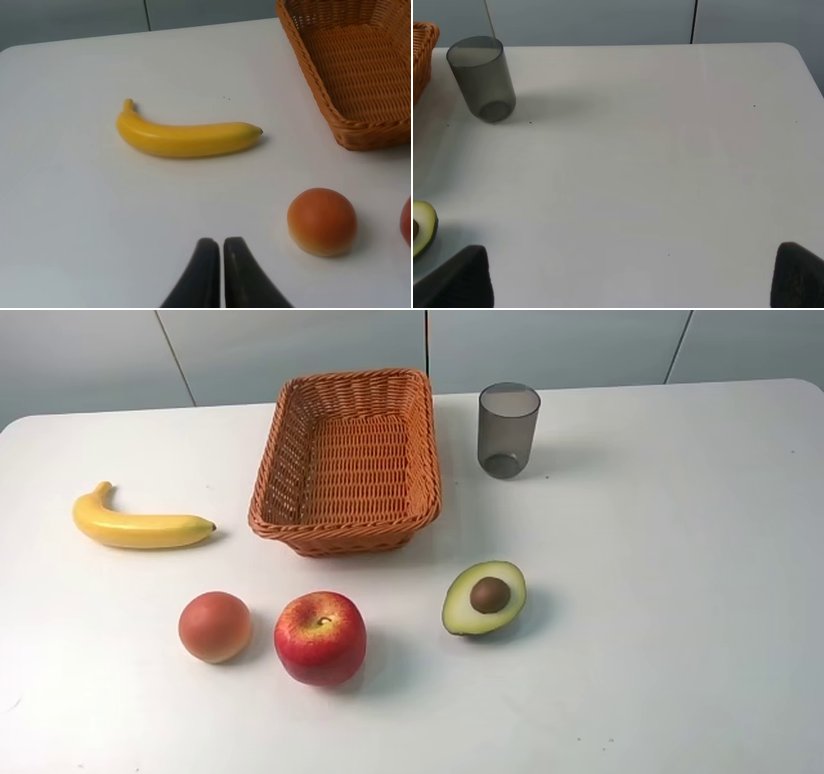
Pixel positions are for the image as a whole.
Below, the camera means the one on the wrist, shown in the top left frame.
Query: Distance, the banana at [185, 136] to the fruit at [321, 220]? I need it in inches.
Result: ~7.1 inches
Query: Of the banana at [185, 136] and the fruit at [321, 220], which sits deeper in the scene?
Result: The banana, by depth.
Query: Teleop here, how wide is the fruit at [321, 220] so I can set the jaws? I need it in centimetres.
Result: That'd be about 6.5 centimetres.
